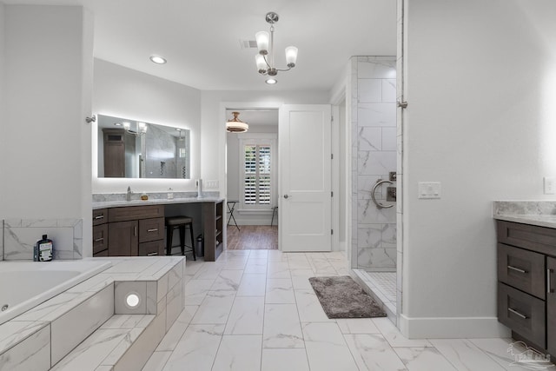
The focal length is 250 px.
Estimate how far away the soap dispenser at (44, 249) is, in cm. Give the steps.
Edge pixels: (44, 234), (44, 261)
Actual span ≈ 22.0 cm
Span in pixels = 261 - 234 = 27 px
Distance = focal length * actual span / span in pixels = 250 * 22.0 / 27 = 203.7 cm
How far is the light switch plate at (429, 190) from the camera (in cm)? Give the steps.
Edge pixels: (417, 190), (441, 190)
Actual span ≈ 16.5 cm
Span in pixels = 441 - 417 = 24 px
Distance = focal length * actual span / span in pixels = 250 * 16.5 / 24 = 171.9 cm
